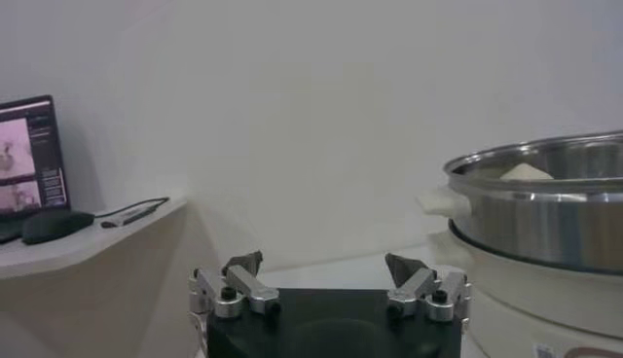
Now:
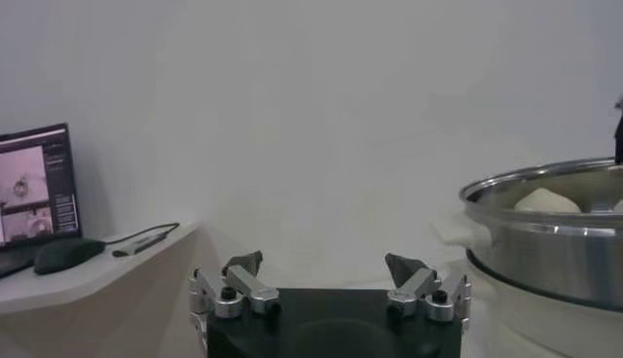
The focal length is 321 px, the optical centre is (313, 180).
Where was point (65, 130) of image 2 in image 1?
[50, 103]
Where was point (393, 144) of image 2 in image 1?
[383, 121]
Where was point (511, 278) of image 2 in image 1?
[489, 245]
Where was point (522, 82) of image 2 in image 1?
[512, 60]
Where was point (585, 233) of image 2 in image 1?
[559, 200]
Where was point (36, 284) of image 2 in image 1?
[24, 253]
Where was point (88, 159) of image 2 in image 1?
[74, 132]
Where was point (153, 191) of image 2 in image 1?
[142, 165]
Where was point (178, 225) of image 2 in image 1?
[168, 199]
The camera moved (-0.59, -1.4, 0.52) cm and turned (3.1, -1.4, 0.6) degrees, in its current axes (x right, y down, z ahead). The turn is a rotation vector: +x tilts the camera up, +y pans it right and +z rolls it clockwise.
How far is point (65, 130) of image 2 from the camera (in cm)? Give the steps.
Match in image 1: (50, 103)
Lens distortion: small
Corrected for the turn = (50, 103) rotated by (-3.1, 1.4, -0.6) degrees = (65, 125)
Disparity in y = 125 - 130 = -5 px, too small to triangulate
Depth: about 69.3 cm
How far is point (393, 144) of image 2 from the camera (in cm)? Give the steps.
Match in image 1: (383, 121)
Lens distortion: small
Corrected for the turn = (383, 121) rotated by (-3.1, 1.4, -0.6) degrees = (390, 138)
Disparity in y = 138 - 144 = -6 px, too small to triangulate
Depth: about 68.8 cm
